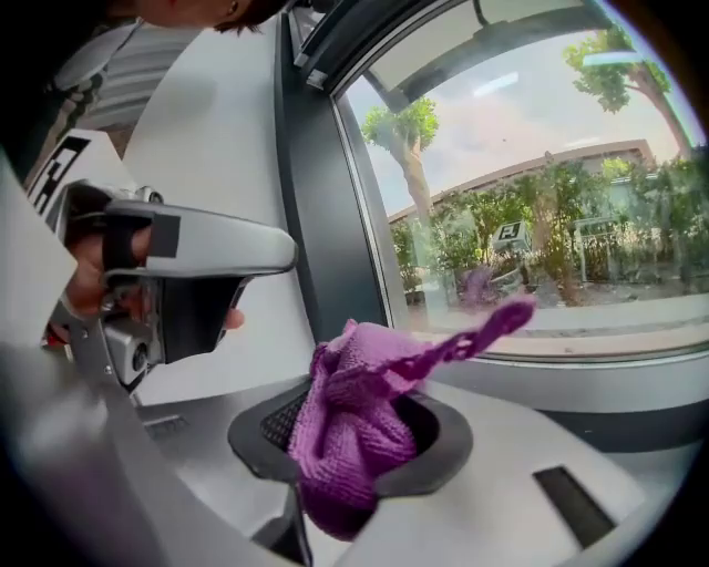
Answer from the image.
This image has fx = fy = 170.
I'm trying to figure out if the surface at (293, 263) or the surface at (496, 367) is closer to the camera. Which?
the surface at (293, 263)
Would you say the surface at (234, 321) sits under 4 centimetres away from the camera?
no
From the camera's viewpoint, is the surface at (369, 234) closer in than the surface at (394, 362)?
no
I need the actual distance from the surface at (293, 263) to the surface at (434, 399), not the on-screen one. (Unit: centimeters)
9.9 centimetres
The surface at (234, 321) is how far from the surface at (234, 266)? (Unit: centimeters)
4.4 centimetres
Estimate, in the real 3D scene, the distance from the surface at (369, 234) to the surface at (394, 362). (Unit: centimeters)
23.2 centimetres
Say the depth of the surface at (434, 399). (Unit: centimeters)
6.5 centimetres
